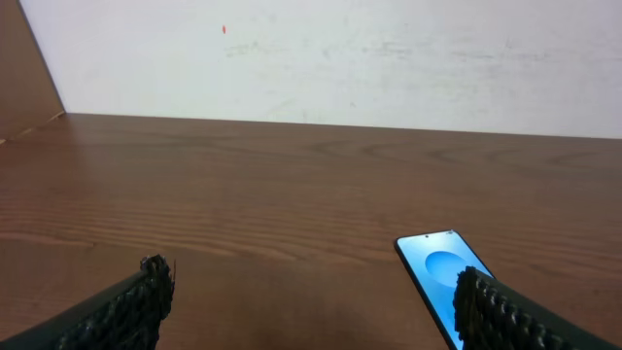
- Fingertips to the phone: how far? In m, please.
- It measures 0.266 m.
